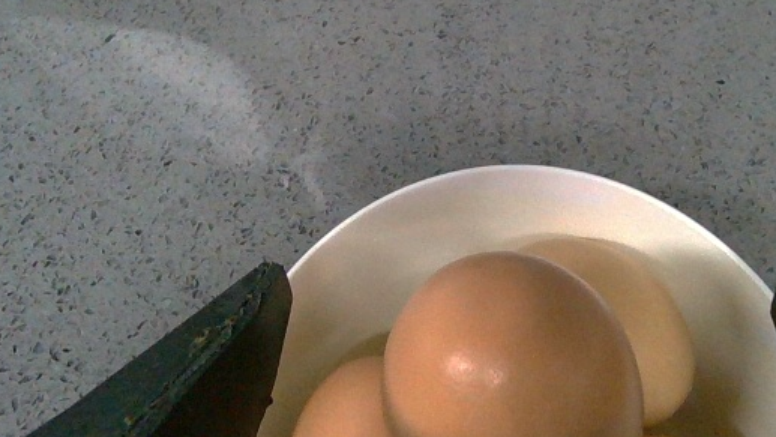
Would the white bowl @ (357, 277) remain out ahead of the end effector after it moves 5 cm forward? no
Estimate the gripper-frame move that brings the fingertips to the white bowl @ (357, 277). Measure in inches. 1.4 in left / 1.0 in down / 1.2 in forward
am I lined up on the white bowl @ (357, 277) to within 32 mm no
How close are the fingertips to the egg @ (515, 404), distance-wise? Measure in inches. 1.0 in
